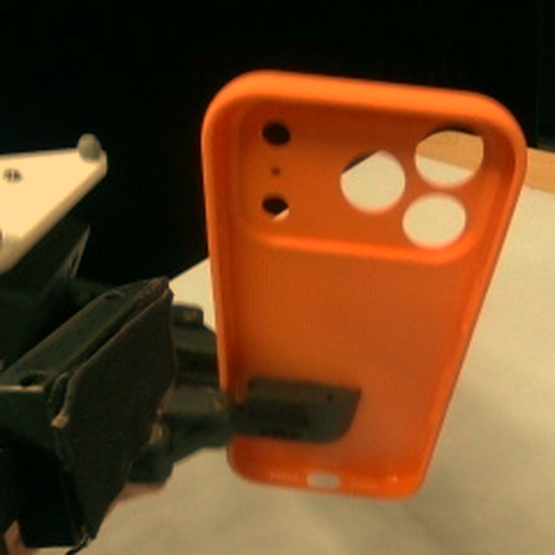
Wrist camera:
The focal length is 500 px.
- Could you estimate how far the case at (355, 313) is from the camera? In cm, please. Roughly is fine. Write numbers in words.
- Fifteen centimetres
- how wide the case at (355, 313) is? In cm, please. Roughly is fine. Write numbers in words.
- Eight centimetres
